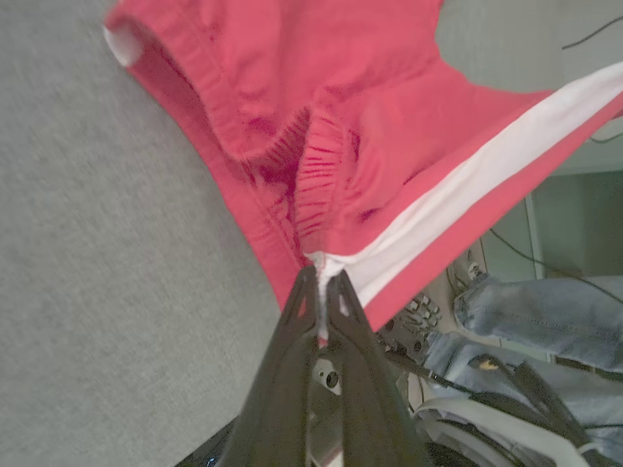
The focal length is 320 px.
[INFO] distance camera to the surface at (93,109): 14.2 cm
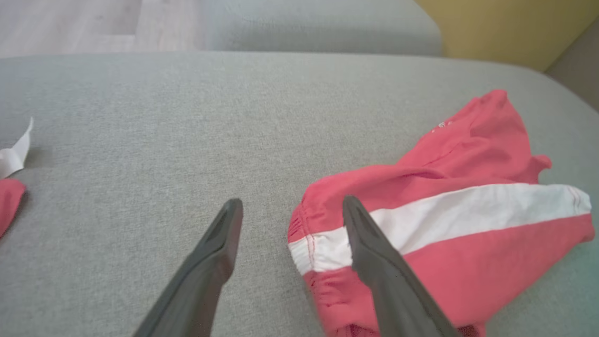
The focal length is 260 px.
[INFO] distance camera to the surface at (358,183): 15.9 cm
